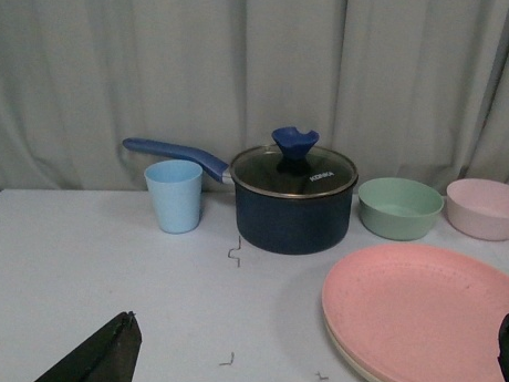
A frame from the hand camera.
1. From the gripper's perspective, how far above or below its aim is the pink plate at x=430, y=317? Give it in inches. No need to be exact. Reply in plain English.
The up/down move of the end effector in its own frame that lines it up with the pink plate at x=430, y=317 is 10 in down.
2. how far do the fingers have to go forward to get to the pink plate at x=430, y=317
Give it in inches. No need to be exact. Reply in plain English.
Measured along the approach axis, the fingertips are short of the pink plate at x=430, y=317 by 11 in.
3. How much lateral travel brings the tool tip in line with the pink plate at x=430, y=317? Give it in inches. No need to be exact. Reply in plain English.
For the fingers to line up with the pink plate at x=430, y=317, the hand should shift 6 in right.
